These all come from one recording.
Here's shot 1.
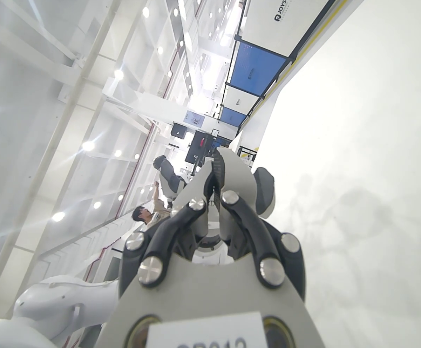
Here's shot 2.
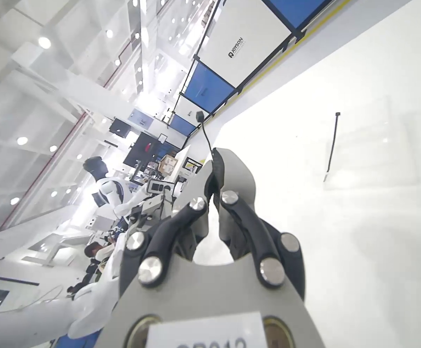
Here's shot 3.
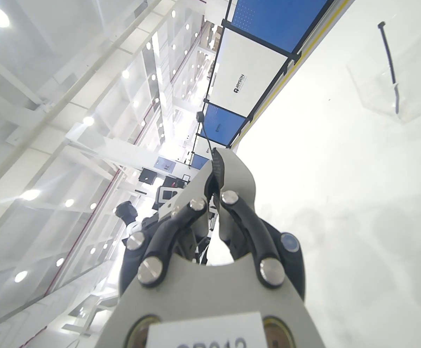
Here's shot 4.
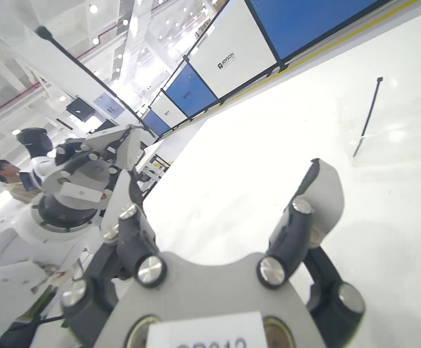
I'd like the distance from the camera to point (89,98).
Approximately 3.17 metres.
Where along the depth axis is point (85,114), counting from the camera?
Depth: 3.25 metres.
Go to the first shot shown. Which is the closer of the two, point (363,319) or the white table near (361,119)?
Point (363,319) is closest.
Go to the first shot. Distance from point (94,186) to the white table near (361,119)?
They're about 5.30 metres apart.
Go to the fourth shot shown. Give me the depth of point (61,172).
The depth is 0.18 metres.
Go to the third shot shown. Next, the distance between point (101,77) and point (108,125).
My estimate is 1.18 metres.
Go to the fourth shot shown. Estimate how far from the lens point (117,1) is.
About 3.46 metres from the camera.
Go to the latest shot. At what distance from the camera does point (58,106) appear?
Roughly 3.68 metres.
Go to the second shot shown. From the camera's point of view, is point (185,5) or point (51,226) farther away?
I'd go with point (51,226).
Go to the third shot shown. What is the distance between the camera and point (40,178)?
About 3.44 metres from the camera.
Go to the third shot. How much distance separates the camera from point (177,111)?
Roughly 5.97 metres from the viewpoint.
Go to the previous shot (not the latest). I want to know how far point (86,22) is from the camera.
It's about 3.20 metres away.
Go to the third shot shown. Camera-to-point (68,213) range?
Roughly 4.44 metres.
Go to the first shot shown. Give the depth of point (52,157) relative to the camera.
Around 3.25 metres.
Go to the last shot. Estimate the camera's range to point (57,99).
Roughly 3.59 metres.
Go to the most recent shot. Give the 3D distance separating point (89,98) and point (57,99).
1.06 metres
